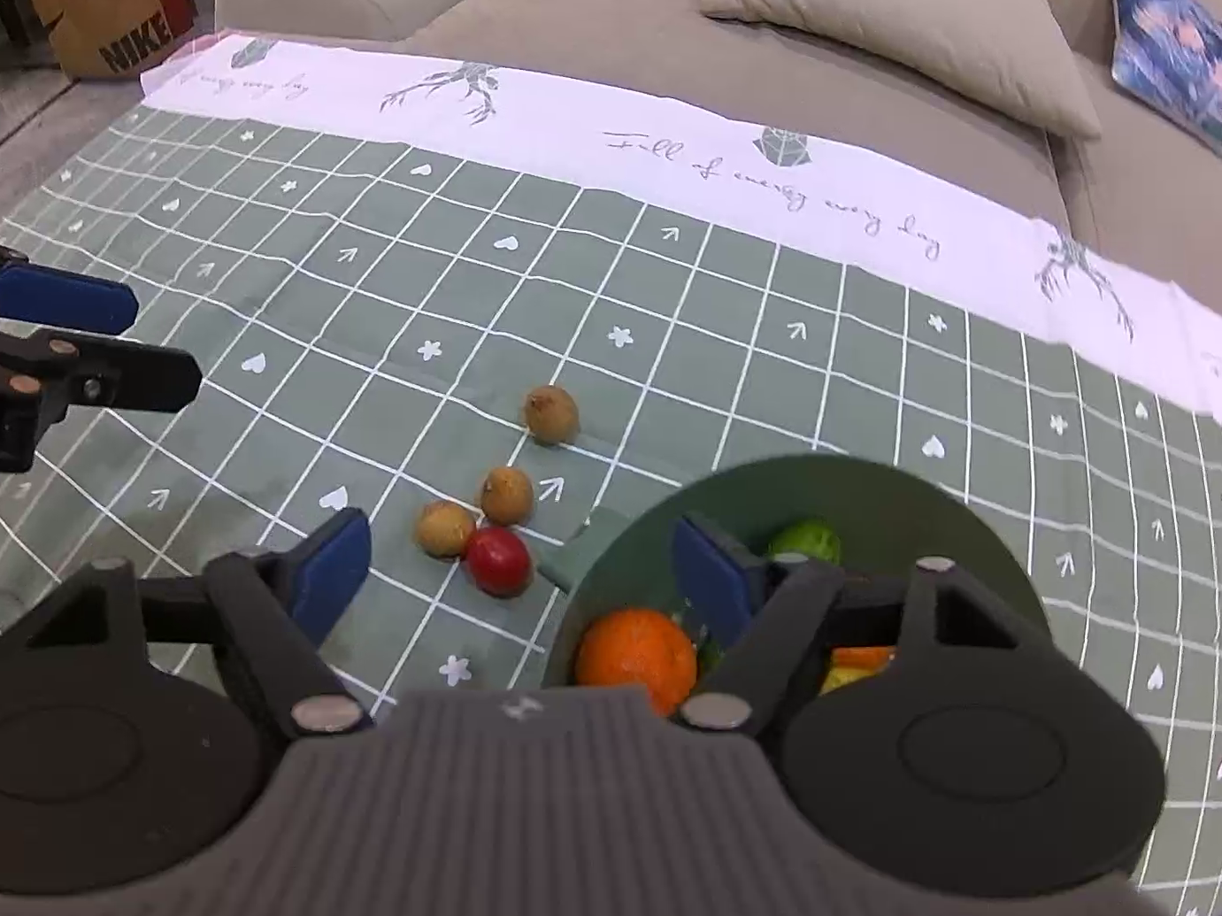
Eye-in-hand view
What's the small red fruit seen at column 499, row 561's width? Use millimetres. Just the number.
33

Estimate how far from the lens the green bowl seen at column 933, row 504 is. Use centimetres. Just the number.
22.1

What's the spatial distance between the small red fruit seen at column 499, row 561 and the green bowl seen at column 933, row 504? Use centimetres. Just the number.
18.3

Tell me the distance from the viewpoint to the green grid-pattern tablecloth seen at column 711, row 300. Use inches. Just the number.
15.4

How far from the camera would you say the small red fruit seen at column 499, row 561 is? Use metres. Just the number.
0.278

